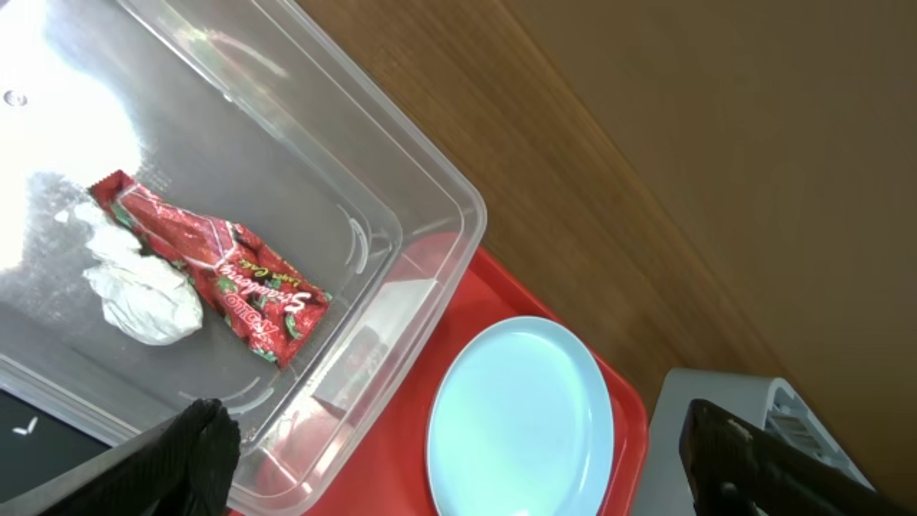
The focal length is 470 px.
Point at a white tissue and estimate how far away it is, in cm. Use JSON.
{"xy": [151, 303], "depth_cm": 22.4}
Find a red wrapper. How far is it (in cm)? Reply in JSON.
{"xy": [272, 306], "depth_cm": 27.5}
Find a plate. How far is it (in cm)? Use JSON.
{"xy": [520, 432], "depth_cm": 37.3}
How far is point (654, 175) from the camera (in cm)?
52.2
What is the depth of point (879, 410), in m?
0.63
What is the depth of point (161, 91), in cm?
27.3
